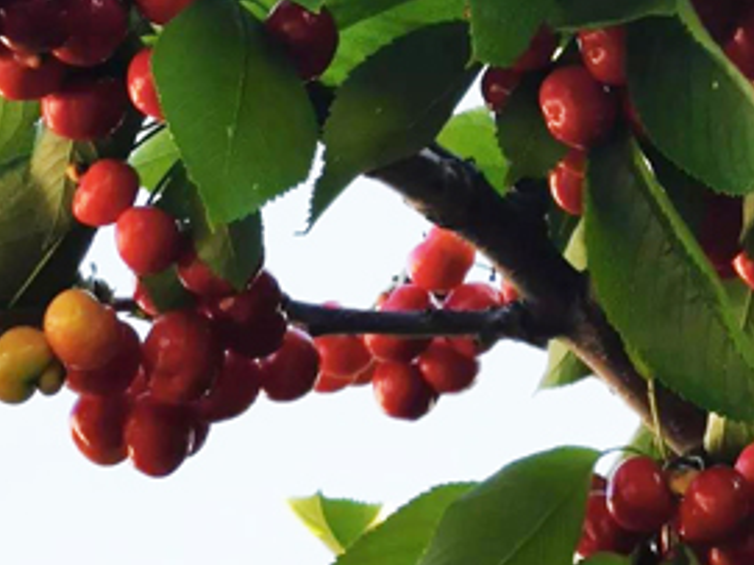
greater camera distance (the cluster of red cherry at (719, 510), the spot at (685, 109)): The cluster of red cherry at (719, 510)
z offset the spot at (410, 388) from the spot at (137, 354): 14.9 cm
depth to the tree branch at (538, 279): 89.2 cm
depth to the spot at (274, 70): 79.0 cm
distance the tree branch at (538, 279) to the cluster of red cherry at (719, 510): 8.2 cm
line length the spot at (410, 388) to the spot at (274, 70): 24.1 cm
